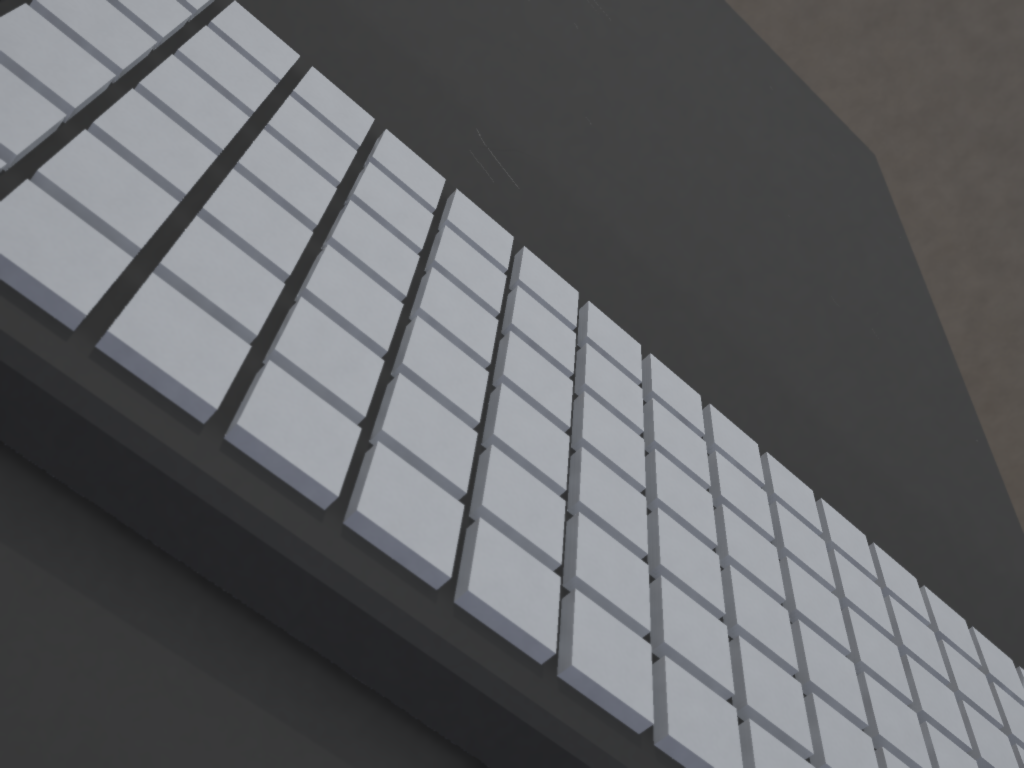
In terms of distance from the camera, by what margin does point (935, 599) exceed point (620, 362) in cm? No need to be exact.
=> 4 cm
Calculate the distance from point (105, 88) to point (807, 669). In cm, please. No need to be exact.
=> 16 cm
What is the distance between the camera and point (240, 222) in cm? No need to be exact.
=> 18 cm
From the camera's point of view, is point (105, 88) more than 10 cm away? Return a boolean.
=> true
In the actual world, point (240, 222) is how far from point (620, 362) in cm? No need to be exact.
=> 10 cm
